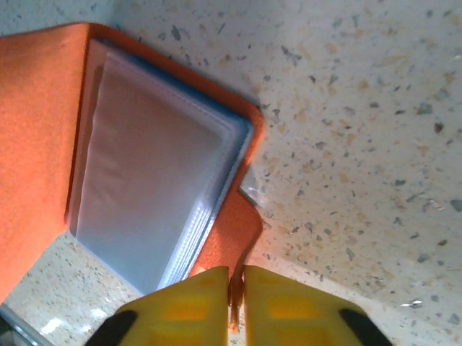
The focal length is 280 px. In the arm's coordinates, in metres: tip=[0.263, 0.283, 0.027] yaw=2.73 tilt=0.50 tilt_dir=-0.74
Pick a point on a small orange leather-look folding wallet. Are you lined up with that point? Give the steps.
Small orange leather-look folding wallet: pixel (127, 151)
Going straight down, the gripper lands at: (256, 255)
Offset right in the image ≈ -0.052 m
Offset up in the image ≈ 0.037 m
Image right, in the arm's axes = (cos(yaw), sin(yaw)) = (cos(2.73), sin(2.73)) = (-0.916, 0.400)
Image up, in the arm's axes = (-sin(yaw), cos(yaw)) = (-0.400, -0.916)
Move = offset right × image right + offset up × image up = -0.052 × (-0.916, 0.400) + 0.037 × (-0.400, -0.916) = (0.033, -0.055) m
Target = tip + move = (0.263, 0.283) + (0.033, -0.055) = (0.296, 0.228) m
Length of the move = √(0.033² + (-0.055)²) = 0.064 m
Lined up (within 0.02 m)? 0.064 ≥ 0.02, so no
